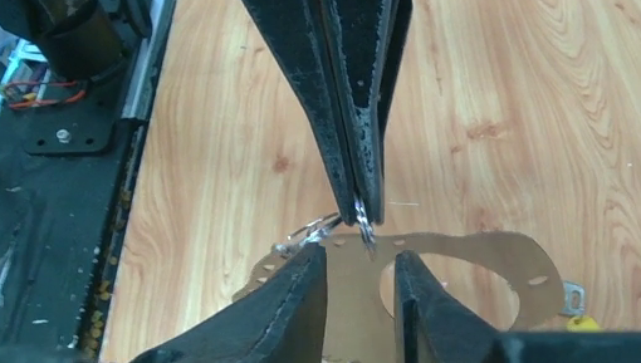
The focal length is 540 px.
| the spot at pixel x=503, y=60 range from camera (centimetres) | 47.6 |
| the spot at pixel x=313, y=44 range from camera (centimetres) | 13.1 |
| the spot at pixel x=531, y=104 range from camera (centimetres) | 44.8 |
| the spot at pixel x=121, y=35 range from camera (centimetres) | 52.2 |
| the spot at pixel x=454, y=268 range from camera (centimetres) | 37.9 |
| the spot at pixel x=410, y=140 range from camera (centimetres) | 44.1 |
